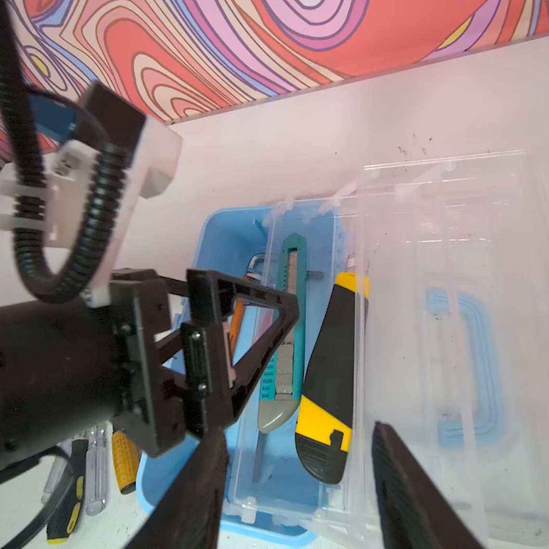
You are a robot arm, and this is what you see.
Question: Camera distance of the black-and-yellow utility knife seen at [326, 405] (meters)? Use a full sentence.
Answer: The black-and-yellow utility knife seen at [326, 405] is at a depth of 0.227 meters.

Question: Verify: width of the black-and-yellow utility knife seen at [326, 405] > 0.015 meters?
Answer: Yes.

